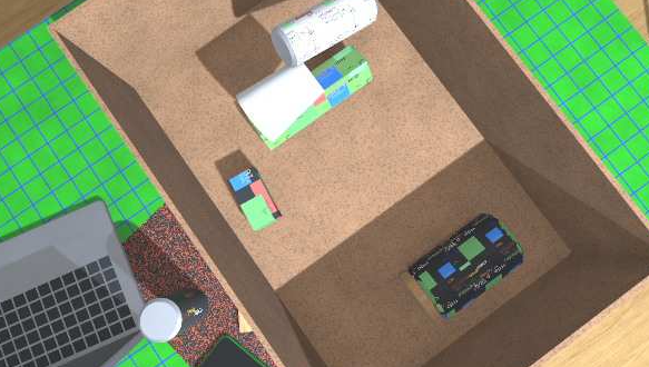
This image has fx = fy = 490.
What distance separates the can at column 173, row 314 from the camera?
595 millimetres
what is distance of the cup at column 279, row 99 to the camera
621 millimetres
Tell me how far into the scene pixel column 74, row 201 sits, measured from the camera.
751 millimetres
